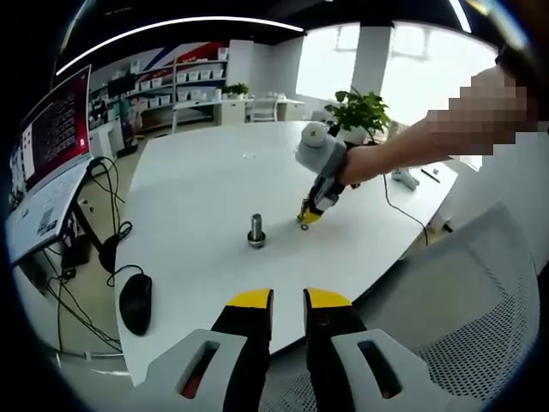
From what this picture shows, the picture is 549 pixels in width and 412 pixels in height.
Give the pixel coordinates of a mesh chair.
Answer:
[480,326]

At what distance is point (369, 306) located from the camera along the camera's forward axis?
0.855ft

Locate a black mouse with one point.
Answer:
[135,302]

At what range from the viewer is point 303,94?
3997 mm

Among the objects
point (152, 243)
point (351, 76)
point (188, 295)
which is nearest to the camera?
point (188, 295)

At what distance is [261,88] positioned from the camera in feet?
15.62

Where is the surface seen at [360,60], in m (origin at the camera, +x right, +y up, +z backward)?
(1.396, 2.687, -2.263)

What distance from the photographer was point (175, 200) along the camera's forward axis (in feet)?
1.41

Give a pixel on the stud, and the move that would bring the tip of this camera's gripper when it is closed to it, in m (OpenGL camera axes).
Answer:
[256,230], offset (-0.049, 0.009, -0.205)

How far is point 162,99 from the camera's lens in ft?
11.25

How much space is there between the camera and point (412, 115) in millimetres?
1971

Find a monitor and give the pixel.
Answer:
(51, 136)

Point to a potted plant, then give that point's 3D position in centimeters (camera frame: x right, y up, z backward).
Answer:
[359, 111], at (44.8, 57.2, -89.6)

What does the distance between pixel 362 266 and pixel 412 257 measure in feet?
0.49

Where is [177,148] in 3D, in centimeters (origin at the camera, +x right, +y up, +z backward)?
(-50.6, 28.3, -71.8)

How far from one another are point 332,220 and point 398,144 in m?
0.25

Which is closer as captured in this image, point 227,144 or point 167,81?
point 227,144

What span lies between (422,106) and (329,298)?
9.969 ft

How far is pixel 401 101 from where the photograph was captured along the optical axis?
2035mm

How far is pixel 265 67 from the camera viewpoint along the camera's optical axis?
4.38m

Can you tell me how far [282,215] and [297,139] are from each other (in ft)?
2.04
